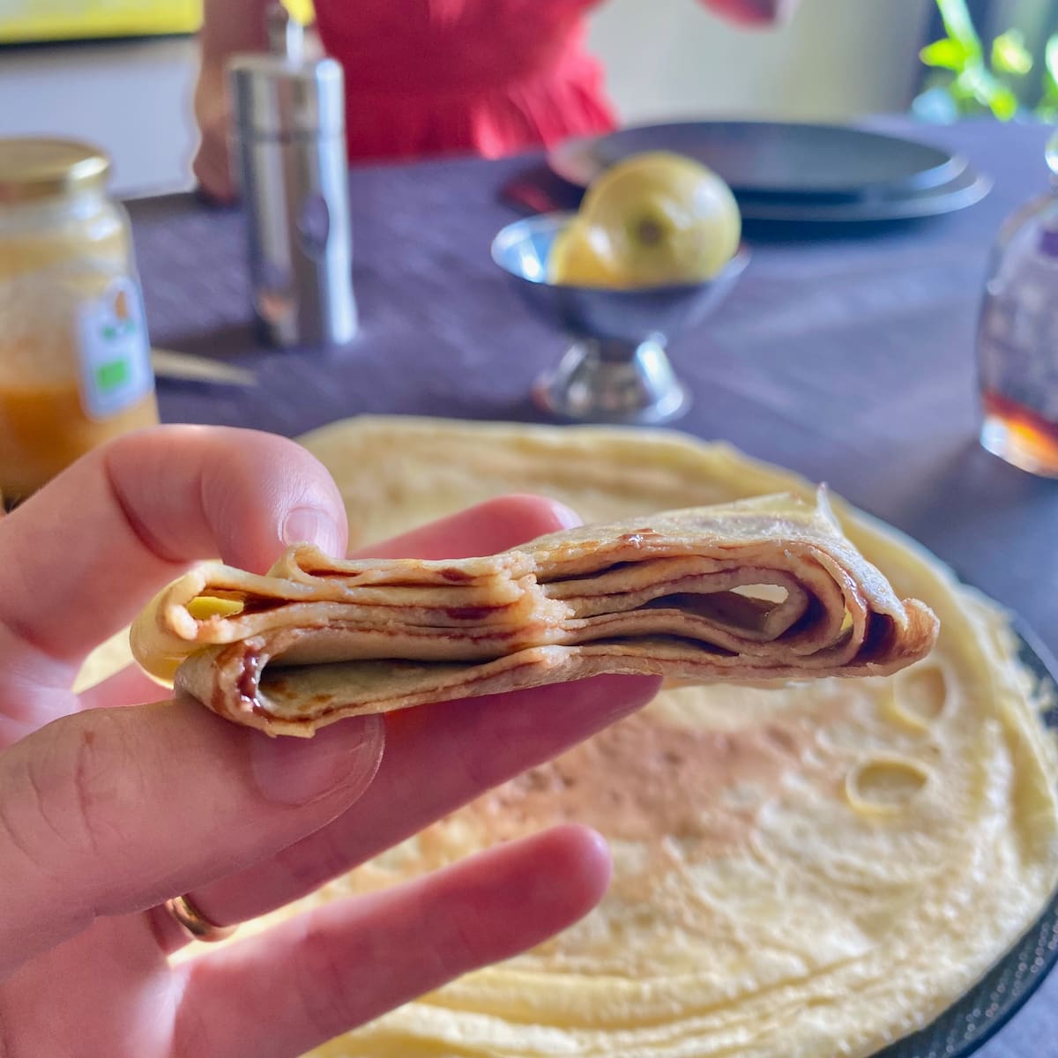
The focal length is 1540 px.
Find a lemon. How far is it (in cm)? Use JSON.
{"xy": [650, 226], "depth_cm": 67.5}
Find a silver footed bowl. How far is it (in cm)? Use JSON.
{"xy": [608, 331], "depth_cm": 68.3}
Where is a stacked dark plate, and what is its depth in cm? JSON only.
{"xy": [795, 168], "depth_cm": 87.8}
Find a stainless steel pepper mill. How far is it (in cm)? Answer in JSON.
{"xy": [295, 189], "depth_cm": 71.1}
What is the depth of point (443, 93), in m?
1.012
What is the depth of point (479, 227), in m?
0.858
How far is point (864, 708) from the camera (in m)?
0.561
